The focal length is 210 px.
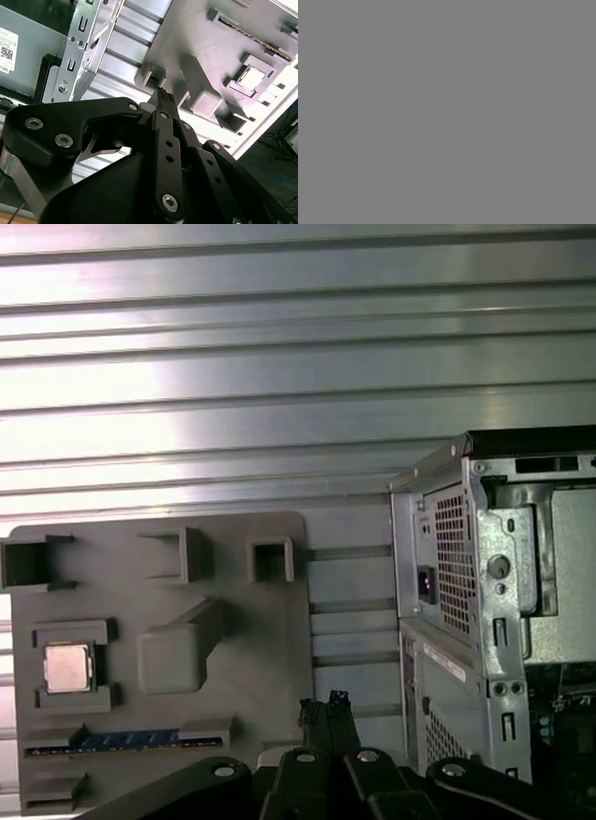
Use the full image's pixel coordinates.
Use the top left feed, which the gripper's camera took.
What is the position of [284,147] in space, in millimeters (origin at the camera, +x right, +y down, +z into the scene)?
(820, 213, 1244)

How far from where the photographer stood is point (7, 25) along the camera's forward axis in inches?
7.04

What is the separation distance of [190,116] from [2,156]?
0.36 m

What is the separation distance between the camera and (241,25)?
31.6cm

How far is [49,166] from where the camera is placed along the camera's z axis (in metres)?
0.07

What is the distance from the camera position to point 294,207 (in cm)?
192.4

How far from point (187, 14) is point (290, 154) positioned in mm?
1202

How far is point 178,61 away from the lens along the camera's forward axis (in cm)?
34.9

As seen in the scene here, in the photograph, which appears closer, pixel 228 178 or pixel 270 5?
pixel 228 178

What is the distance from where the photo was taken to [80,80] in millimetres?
311

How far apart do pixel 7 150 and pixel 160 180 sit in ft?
0.19

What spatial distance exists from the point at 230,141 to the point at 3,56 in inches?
16.41

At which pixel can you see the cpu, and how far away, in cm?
[252,77], 34.7 cm

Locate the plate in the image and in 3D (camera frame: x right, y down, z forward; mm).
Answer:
(199, 49), at (82, -102, 337)

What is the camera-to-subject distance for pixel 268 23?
1.030ft

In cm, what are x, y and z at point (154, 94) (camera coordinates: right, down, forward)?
(0.4, -1.4, 16.5)

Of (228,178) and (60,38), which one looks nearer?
(228,178)

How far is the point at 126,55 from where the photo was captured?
351 mm

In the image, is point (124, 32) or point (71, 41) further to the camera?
point (124, 32)
